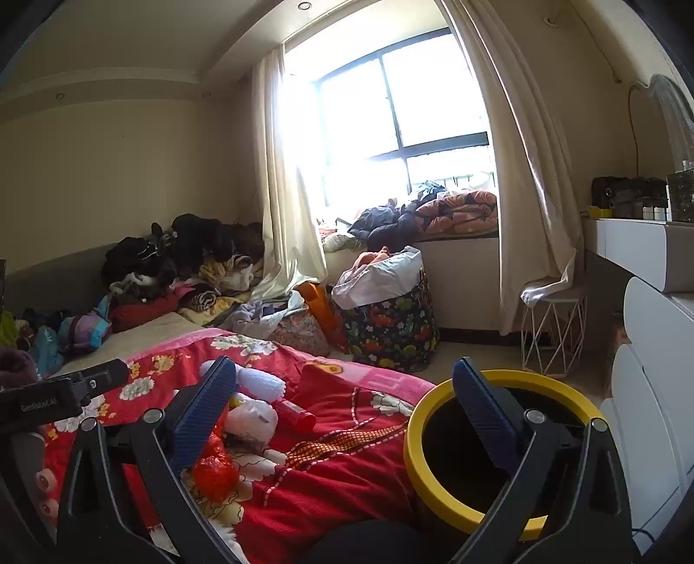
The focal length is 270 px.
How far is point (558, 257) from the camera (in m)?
0.902
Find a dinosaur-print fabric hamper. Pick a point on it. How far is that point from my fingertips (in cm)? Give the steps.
Where the fingertips would meet: at (347, 359), depth ≈ 12.9 cm
Dinosaur-print fabric hamper: at (394, 333), depth ≈ 128.6 cm
Forward = object depth - fingertip depth = 128.6 - 12.9 = 115.7 cm
Right of the fingertips ≈ 23.8 cm
Down from the fingertips ≈ 20.0 cm
Total distance = √(forward² + right² + down²) = √(115.7² + 23.8² + 20.0²) = 119.8 cm
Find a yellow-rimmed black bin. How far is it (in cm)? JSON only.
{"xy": [449, 455], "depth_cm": 28.2}
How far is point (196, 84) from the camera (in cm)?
182.6
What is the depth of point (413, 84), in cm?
188.1
